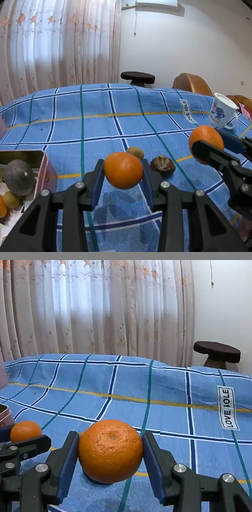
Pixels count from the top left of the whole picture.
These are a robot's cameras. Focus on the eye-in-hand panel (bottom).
Please tell me the depth of the point at (x=86, y=316) as seen from the camera. 3.8 ft
What's the camera's distance to the point at (x=144, y=265)? 4.4 ft
Guess how far the dark stool located at (x=217, y=349) is from the lens. 5.4 ft
Based on this photo, what's the distance between the point at (x=224, y=446) and the point at (x=86, y=316)? 4.0 ft
From where the camera is, is the point at (x=146, y=274) the more distant one compared to the point at (x=116, y=388)? Return a boolean. True
Hey, which is nearer the camera, the point at (x=224, y=446) or the point at (x=14, y=288)? The point at (x=224, y=446)
At what distance from the camera does the point at (x=200, y=305) appear? 6.8 ft
